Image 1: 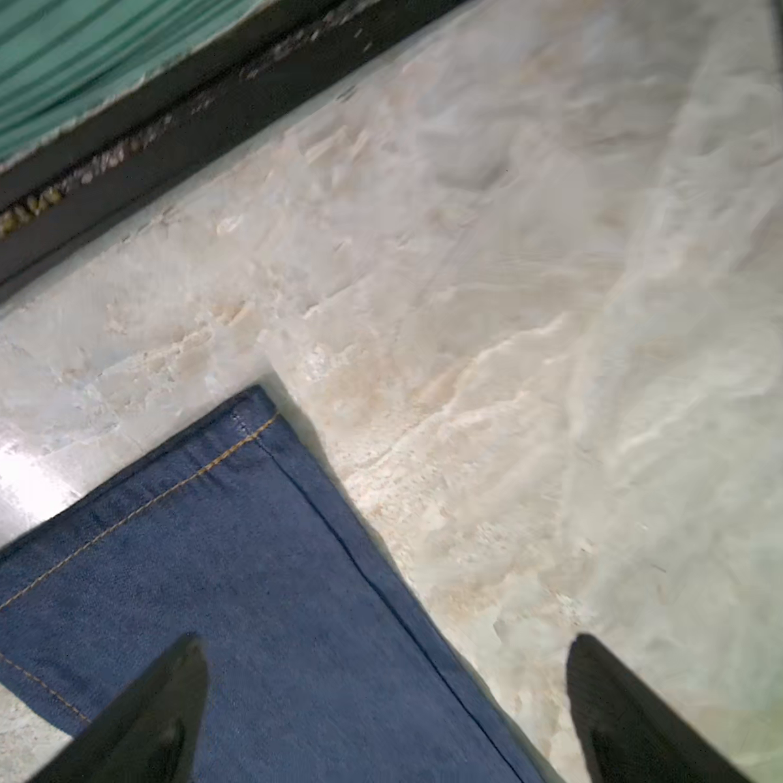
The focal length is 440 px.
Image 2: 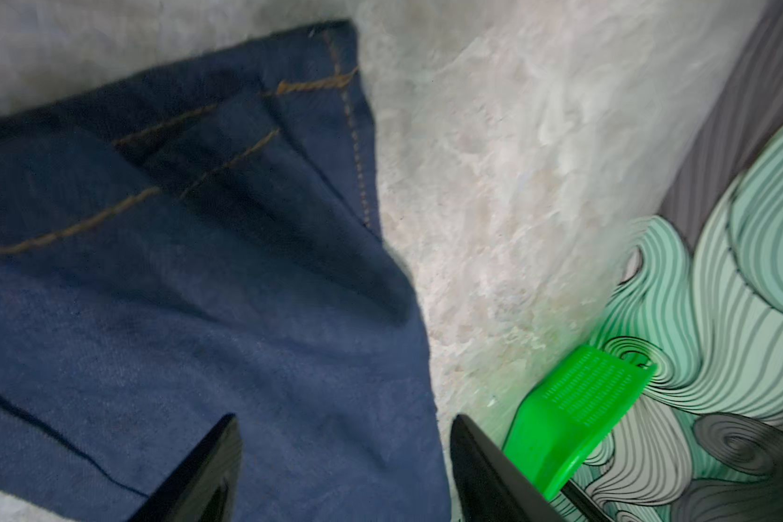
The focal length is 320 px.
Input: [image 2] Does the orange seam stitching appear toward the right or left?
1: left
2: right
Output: 1
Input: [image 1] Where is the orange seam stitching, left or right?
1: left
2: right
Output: 1
